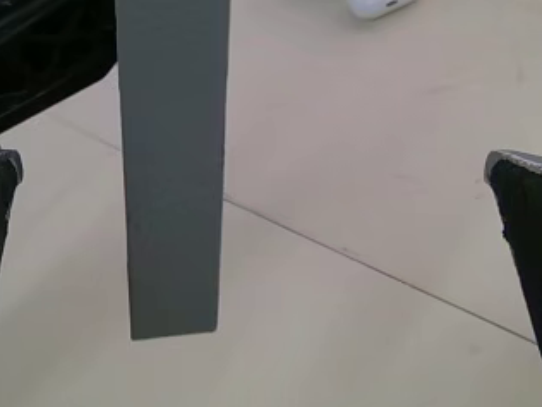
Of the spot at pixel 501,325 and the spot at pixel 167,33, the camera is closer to the spot at pixel 167,33.
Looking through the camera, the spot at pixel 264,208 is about 392 millimeters away.
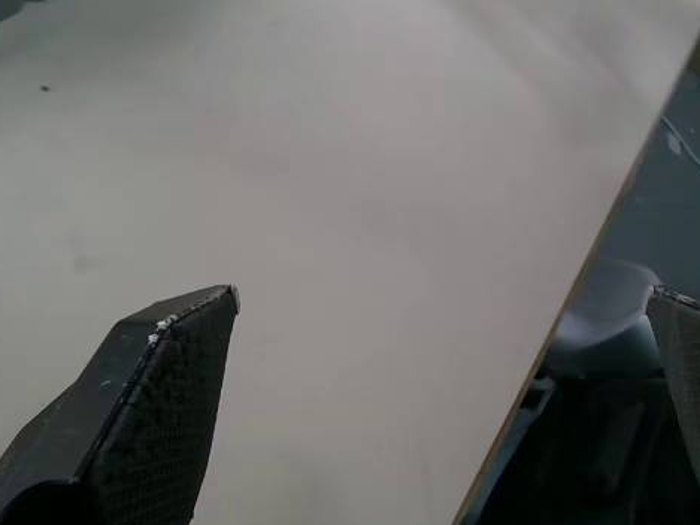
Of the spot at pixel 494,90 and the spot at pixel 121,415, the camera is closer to the spot at pixel 121,415.
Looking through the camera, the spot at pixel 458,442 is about 157 millimeters away.
